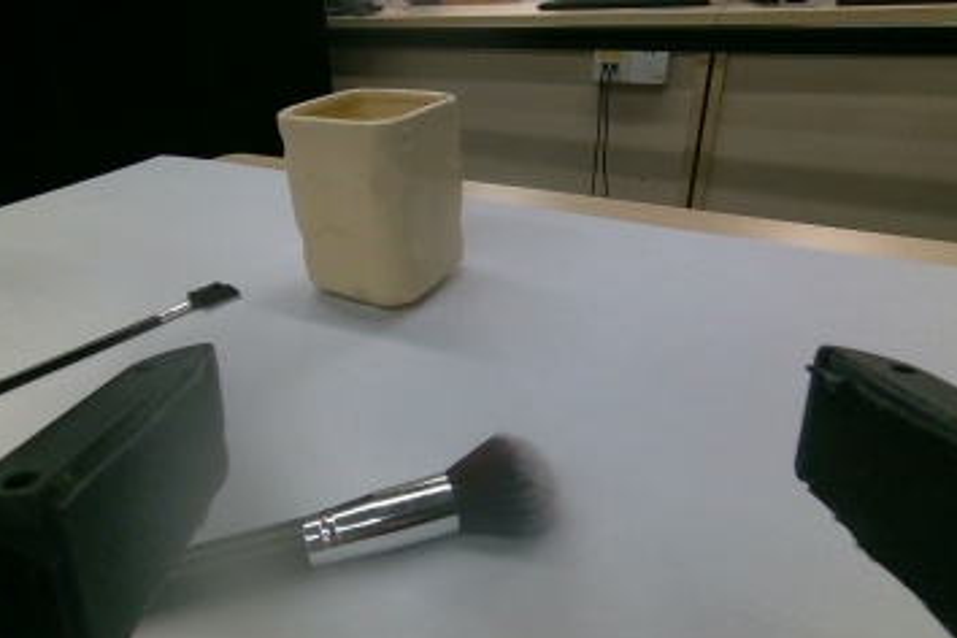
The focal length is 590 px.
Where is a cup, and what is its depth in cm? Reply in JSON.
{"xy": [371, 139], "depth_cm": 28.8}
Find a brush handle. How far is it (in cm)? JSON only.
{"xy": [223, 566], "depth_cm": 19.6}
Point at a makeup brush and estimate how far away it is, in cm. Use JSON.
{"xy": [487, 498], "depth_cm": 20.1}
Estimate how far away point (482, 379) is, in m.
0.284
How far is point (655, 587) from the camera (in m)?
0.185
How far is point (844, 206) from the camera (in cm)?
133.7
